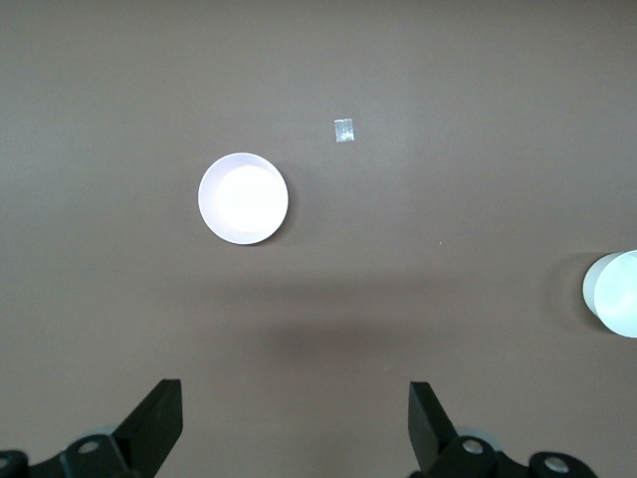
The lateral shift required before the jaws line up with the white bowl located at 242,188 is 103 millimeters left.
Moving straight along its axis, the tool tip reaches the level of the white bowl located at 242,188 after 394 millimeters.
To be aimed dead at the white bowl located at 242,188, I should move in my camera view up.
